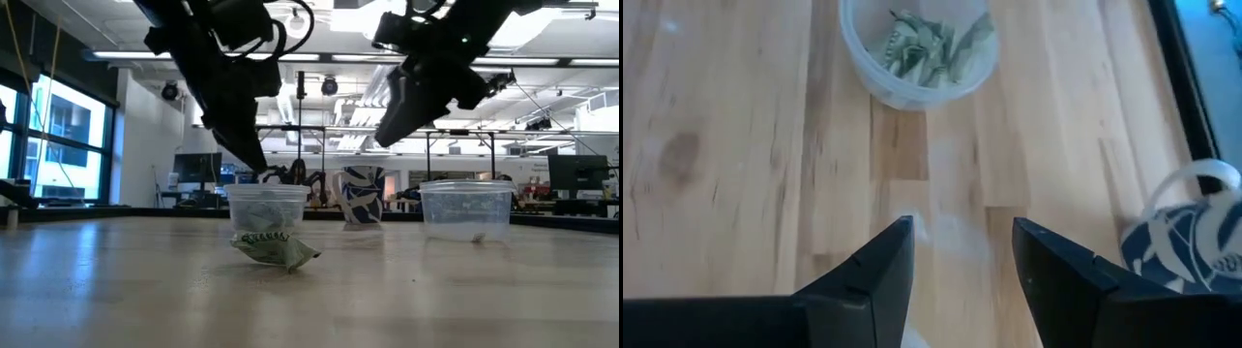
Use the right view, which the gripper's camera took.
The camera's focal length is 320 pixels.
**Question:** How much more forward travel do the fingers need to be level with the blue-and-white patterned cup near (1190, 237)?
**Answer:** 95 mm

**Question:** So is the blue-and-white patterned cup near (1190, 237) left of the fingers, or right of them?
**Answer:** right

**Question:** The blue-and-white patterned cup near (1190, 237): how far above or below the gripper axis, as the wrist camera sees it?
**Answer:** down: 63 mm

